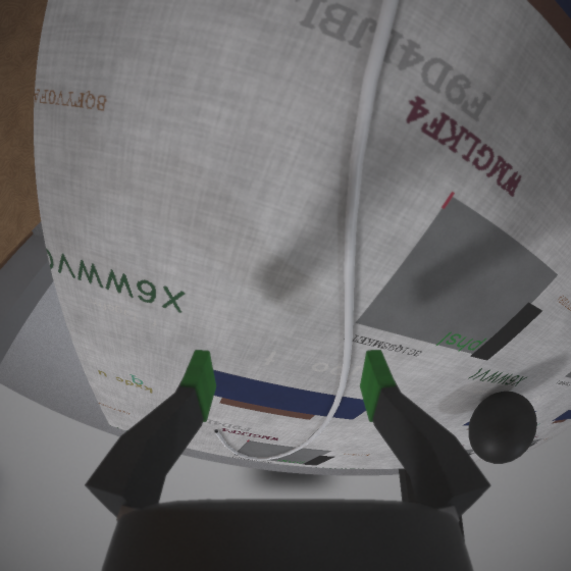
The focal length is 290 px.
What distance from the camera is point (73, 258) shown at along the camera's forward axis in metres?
0.120

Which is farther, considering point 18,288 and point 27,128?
point 18,288

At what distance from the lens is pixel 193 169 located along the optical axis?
0.304 ft

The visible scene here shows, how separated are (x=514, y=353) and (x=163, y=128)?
0.808 feet

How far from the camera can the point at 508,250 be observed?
109 mm

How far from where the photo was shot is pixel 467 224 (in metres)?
0.102

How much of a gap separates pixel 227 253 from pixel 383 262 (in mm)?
64

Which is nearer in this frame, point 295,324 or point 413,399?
point 295,324

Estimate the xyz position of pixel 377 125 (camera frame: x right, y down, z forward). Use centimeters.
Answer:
(2.9, -5.0, 8.0)

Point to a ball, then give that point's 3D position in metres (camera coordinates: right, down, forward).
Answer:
(502, 427), at (0.171, 0.112, 0.168)

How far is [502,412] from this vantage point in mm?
176

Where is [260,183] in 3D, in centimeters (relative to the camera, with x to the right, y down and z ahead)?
(-0.9, -3.5, 9.6)

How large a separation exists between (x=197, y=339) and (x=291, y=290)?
0.065 meters

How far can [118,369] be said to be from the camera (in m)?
0.191

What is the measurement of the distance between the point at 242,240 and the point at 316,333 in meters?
0.066

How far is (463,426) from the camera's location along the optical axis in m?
0.266

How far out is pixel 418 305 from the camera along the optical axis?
134mm
